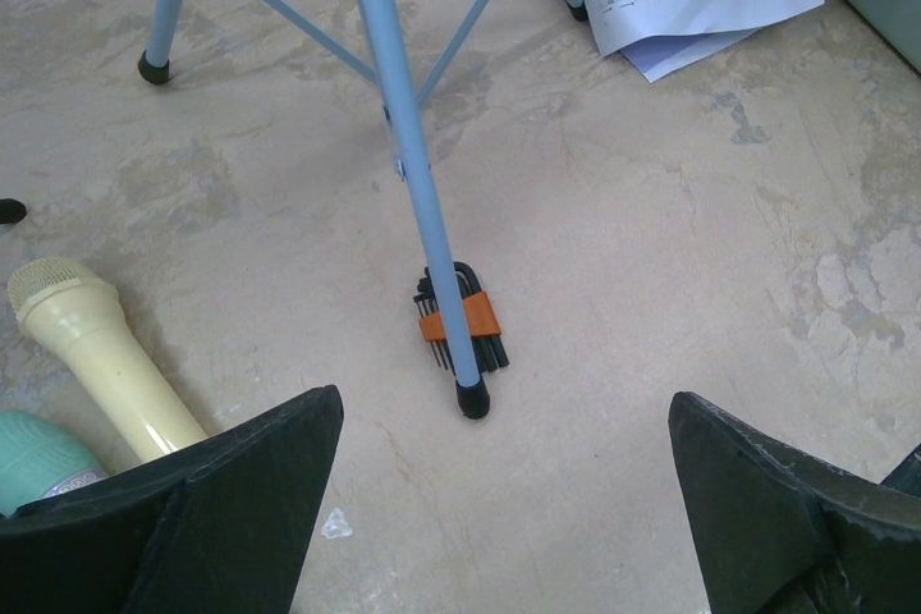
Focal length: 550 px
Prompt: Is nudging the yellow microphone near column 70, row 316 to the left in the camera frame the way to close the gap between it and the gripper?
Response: No.

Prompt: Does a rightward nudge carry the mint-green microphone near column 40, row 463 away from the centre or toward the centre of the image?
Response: Toward the centre.

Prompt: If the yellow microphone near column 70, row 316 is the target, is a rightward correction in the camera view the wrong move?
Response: Yes.

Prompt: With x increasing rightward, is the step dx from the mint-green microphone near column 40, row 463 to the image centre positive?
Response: Yes.

